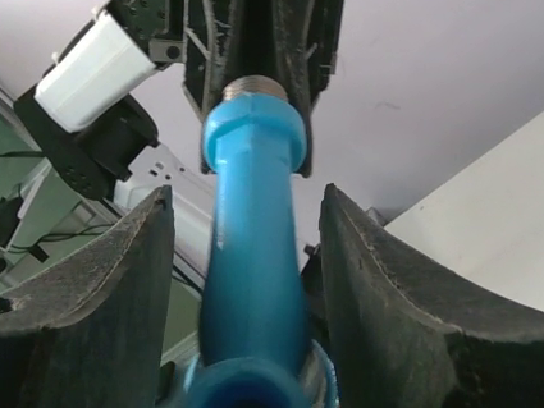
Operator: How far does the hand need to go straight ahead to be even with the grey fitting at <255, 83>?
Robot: 3.5 cm
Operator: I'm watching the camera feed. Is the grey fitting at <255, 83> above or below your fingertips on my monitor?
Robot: above
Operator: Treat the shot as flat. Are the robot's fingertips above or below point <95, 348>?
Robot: above
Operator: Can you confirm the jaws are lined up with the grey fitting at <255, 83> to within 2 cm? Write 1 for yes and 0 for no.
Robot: 1
